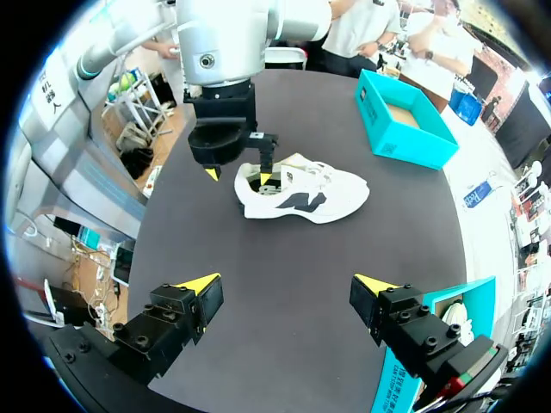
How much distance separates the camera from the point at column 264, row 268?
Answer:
354 millimetres.
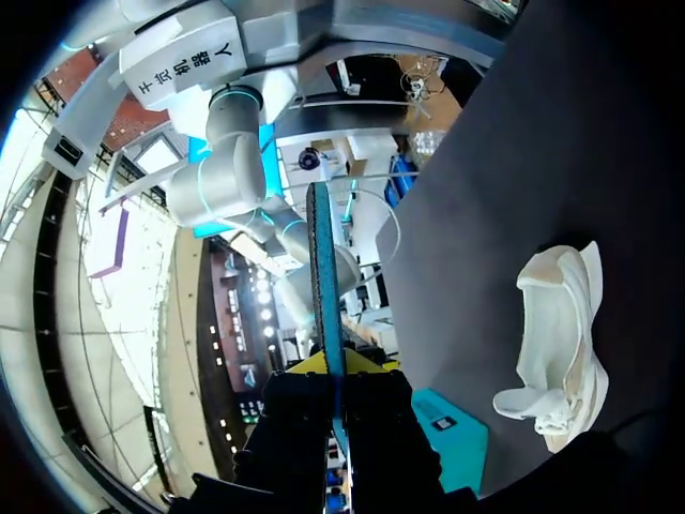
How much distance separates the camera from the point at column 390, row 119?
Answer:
1713 millimetres.
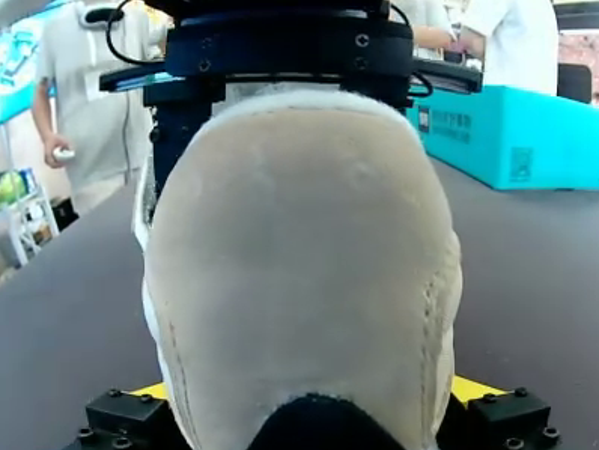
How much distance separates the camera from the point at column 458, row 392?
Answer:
79 millimetres.
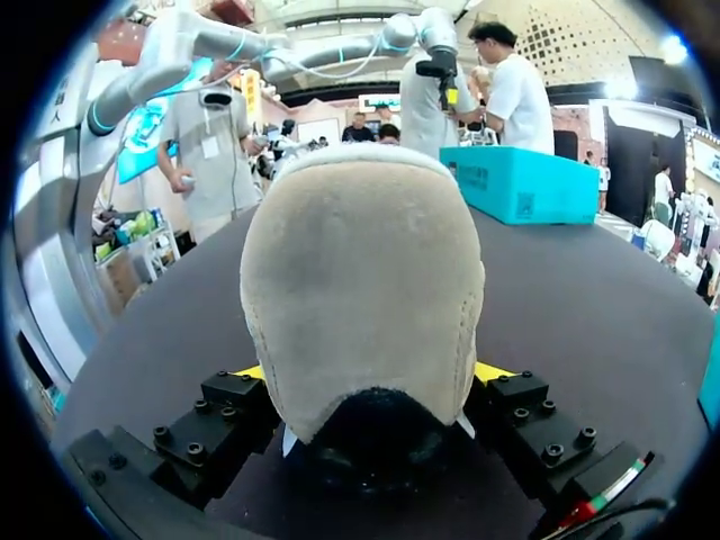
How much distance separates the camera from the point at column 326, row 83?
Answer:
5162 millimetres.
